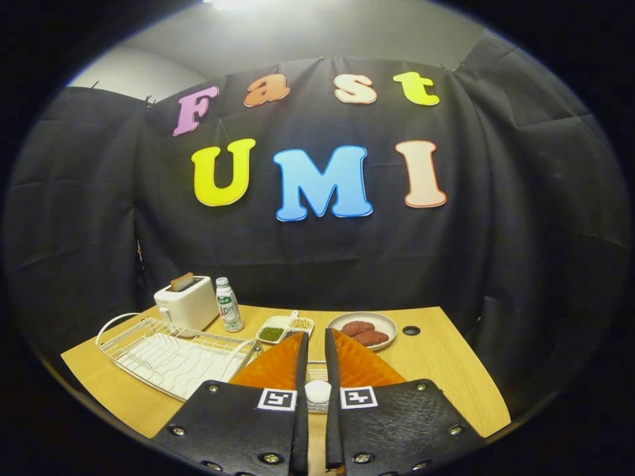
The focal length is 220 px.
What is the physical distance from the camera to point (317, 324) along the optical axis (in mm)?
614

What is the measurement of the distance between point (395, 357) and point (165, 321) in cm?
62.7

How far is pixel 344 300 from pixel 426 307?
12.90 inches

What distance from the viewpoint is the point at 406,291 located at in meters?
0.73

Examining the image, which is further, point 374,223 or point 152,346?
point 374,223

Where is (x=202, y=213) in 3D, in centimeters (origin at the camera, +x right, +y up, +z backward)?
(-47.1, 11.8, -80.1)

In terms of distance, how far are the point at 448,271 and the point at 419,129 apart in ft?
2.07

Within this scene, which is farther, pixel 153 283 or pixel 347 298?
pixel 153 283

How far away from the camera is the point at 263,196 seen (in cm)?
76.2

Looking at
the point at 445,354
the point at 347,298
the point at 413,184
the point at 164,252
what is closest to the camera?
the point at 445,354

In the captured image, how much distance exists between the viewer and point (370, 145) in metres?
0.69

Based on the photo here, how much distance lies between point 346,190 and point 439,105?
61.4cm

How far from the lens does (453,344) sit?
416 mm

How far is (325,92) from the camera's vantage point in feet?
2.25

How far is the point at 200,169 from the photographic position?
0.78 meters

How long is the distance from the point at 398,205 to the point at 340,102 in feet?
1.70

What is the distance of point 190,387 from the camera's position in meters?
0.29

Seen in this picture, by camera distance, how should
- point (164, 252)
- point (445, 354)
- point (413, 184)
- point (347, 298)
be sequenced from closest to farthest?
point (445, 354)
point (413, 184)
point (347, 298)
point (164, 252)

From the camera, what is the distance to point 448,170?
66.1cm

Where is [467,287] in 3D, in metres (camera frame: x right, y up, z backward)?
(0.599, -0.219, -0.695)

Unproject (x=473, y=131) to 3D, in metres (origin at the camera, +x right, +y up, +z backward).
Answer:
(0.618, 0.497, -0.588)

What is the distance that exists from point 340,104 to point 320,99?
86mm

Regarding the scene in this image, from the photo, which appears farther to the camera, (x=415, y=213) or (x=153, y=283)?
(x=153, y=283)
